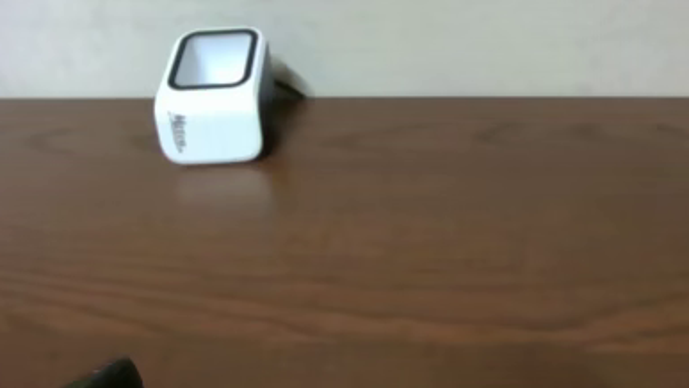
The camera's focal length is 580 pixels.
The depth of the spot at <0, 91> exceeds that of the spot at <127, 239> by 0.276 m.
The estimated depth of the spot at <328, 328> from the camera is 0.337 m.
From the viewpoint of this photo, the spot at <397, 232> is 0.408 m away.
